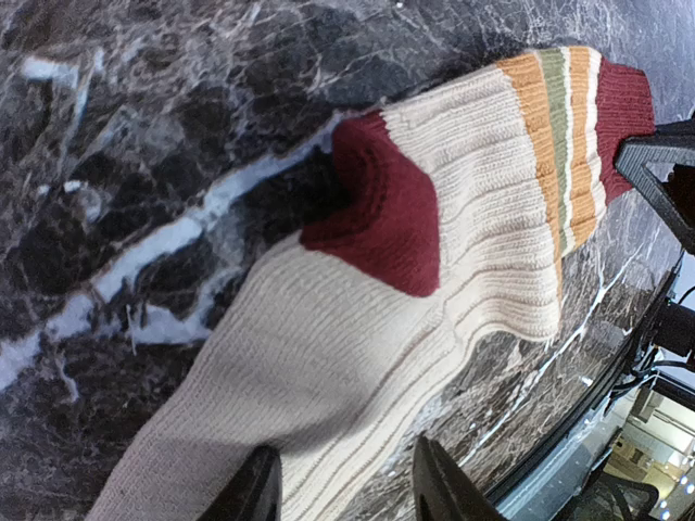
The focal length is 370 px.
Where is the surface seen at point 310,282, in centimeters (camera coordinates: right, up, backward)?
(-0.6, -0.4, -8.1)

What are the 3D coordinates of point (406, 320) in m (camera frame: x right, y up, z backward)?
(0.018, -0.015, -0.097)

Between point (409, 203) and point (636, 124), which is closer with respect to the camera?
point (409, 203)

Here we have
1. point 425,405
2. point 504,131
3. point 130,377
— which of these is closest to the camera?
point 130,377

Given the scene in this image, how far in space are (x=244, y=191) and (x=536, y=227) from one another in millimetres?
81

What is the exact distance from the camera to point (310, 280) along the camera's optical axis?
0.08 meters

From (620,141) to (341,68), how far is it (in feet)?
0.48

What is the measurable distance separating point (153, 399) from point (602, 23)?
0.758 feet

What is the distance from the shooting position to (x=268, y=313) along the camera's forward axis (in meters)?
0.08

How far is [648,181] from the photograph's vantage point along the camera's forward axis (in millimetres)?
138

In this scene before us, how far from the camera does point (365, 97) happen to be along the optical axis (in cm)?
7.7

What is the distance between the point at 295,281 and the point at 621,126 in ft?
0.54

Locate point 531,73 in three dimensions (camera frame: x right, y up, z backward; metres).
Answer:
(0.056, 0.055, -0.089)

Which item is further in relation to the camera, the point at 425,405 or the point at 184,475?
the point at 425,405

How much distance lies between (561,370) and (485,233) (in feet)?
0.53

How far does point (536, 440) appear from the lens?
0.749 ft

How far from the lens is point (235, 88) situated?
0.06 m

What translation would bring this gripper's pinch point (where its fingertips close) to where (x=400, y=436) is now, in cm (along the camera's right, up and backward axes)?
(1.9, -0.6, -2.5)

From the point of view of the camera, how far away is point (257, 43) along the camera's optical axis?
0.06 metres

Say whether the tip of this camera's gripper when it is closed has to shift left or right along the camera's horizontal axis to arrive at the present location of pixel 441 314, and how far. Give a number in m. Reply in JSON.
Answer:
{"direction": "right", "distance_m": 0.027}

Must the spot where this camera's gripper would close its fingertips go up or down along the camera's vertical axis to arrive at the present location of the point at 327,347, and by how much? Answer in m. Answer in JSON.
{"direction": "up", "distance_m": 0.034}

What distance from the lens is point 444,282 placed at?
3.96 inches

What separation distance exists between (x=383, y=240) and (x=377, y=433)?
6.9 centimetres

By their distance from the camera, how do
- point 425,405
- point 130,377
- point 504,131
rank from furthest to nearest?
point 425,405, point 504,131, point 130,377

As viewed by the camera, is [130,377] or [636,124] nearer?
[130,377]

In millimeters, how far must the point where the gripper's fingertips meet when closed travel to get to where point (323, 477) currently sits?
19

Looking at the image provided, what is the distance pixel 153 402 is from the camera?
0.239 feet
